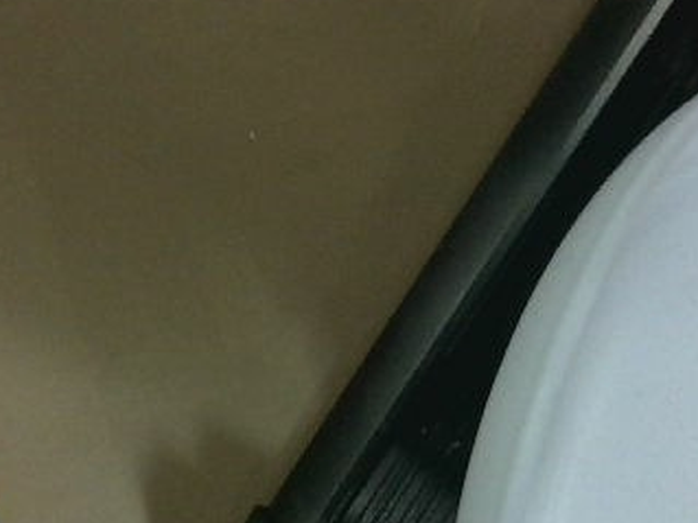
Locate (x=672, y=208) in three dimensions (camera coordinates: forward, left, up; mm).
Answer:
(183, -59, 9)

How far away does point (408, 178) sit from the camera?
22.8 centimetres

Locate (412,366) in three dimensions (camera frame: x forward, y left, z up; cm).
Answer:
(21.8, -1.4, -2.3)

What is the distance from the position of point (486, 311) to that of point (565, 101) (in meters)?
0.048

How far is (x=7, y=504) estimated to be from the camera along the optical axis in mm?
224

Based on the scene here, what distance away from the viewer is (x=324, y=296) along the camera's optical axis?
0.752ft

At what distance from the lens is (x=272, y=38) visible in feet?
0.703

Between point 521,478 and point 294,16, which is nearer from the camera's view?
point 521,478

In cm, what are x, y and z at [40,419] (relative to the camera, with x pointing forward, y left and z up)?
(22.1, 6.7, -3.4)

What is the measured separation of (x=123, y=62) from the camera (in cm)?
20.9

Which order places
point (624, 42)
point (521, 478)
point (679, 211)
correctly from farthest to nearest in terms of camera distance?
1. point (624, 42)
2. point (679, 211)
3. point (521, 478)

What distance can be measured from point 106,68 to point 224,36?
25 millimetres

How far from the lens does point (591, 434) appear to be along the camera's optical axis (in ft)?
0.611

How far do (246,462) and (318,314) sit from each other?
39 mm

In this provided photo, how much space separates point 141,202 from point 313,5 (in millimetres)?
55

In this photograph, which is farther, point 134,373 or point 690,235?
point 134,373

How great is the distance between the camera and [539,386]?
0.530ft

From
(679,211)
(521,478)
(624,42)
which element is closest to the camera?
(521,478)

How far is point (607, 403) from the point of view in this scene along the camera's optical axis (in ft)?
0.613

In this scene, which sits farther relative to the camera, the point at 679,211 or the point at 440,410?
the point at 440,410

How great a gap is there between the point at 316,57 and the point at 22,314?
82mm

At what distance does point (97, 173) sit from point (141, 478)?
69 millimetres

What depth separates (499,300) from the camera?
0.217m
